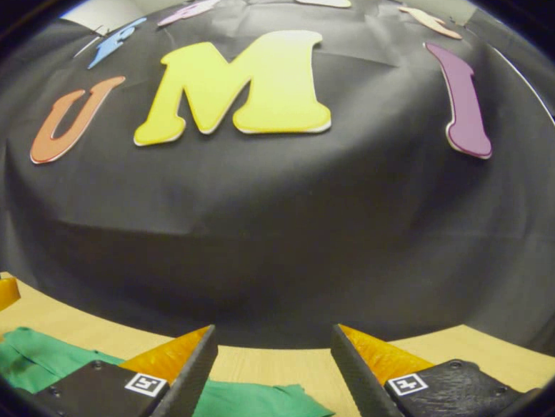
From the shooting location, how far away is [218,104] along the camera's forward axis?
335 millimetres

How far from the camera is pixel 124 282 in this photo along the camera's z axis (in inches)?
12.44

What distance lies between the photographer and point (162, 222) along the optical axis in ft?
1.030

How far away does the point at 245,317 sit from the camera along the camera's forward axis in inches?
12.34

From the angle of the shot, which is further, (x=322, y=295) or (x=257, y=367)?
(x=322, y=295)

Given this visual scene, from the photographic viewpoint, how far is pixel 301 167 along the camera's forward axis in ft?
1.022

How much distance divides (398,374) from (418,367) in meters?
0.013

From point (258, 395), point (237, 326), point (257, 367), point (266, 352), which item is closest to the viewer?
point (258, 395)

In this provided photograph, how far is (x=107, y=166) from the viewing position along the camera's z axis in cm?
33.3

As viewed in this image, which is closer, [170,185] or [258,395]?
[258,395]

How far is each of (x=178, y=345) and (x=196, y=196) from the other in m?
0.250

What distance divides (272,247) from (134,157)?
0.296 meters

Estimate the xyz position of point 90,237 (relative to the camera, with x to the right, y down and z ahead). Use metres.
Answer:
(-0.348, 0.050, 0.315)

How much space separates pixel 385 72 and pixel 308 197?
1.042 ft

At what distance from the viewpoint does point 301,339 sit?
30.9cm

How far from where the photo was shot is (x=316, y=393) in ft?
0.559

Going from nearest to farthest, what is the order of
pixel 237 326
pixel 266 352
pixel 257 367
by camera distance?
pixel 257 367, pixel 266 352, pixel 237 326

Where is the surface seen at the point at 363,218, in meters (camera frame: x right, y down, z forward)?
(0.123, 0.014, 0.311)

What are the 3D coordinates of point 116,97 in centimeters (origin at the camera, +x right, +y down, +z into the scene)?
(-37.2, -30.9, 37.1)

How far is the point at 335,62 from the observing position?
0.329m

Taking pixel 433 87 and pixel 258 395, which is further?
pixel 433 87

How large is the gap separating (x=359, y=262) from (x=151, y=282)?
0.333 m

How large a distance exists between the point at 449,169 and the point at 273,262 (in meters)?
0.340
